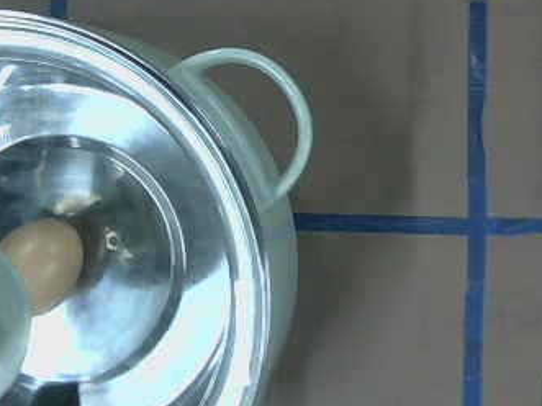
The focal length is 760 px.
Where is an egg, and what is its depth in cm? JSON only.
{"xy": [45, 248], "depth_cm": 37.3}
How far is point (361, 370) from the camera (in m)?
0.42
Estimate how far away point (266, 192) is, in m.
0.31
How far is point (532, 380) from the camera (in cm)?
41.2
